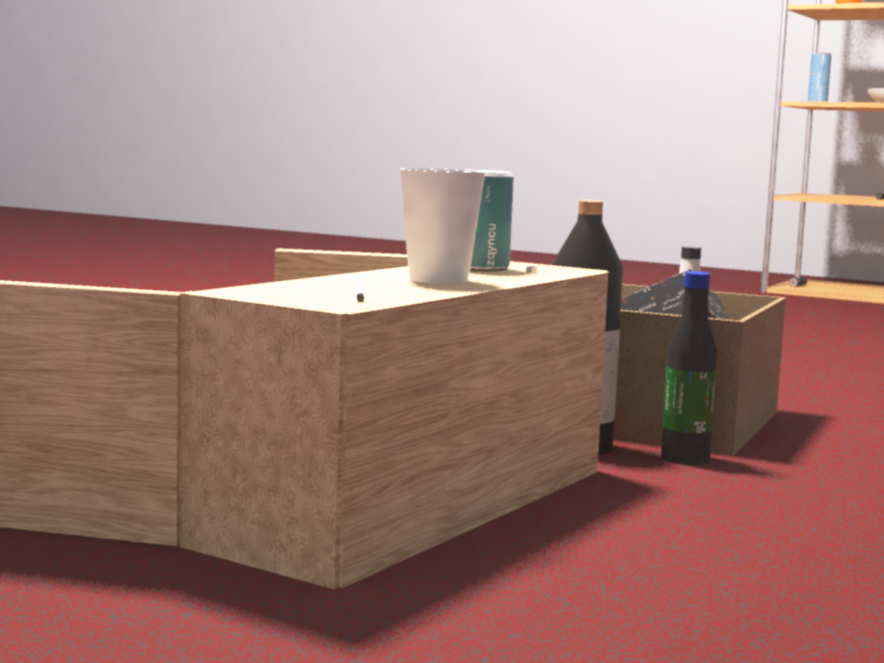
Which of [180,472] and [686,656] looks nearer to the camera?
[686,656]

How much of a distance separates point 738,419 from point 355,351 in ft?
2.339

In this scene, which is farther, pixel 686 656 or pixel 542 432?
pixel 542 432

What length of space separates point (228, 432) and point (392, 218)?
3.574 metres

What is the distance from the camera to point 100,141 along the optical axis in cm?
538.3

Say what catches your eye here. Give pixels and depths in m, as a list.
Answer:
- cup (440, 222): 1.276 m

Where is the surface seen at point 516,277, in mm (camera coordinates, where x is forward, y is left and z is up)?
(1375, -80, 58)

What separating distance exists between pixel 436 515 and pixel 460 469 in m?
0.055

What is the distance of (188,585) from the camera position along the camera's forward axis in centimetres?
108.4

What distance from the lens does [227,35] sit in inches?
195.69

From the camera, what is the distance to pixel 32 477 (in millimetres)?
1197

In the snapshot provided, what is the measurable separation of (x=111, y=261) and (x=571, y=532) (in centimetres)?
257.9

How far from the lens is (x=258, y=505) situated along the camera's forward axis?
3.688 feet

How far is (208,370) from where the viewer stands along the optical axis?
1.139 m

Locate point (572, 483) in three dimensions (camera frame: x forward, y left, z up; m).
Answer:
(1.447, -0.147, -0.172)

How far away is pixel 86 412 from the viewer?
1176mm

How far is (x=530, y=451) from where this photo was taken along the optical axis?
1354mm

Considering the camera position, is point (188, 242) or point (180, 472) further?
point (188, 242)
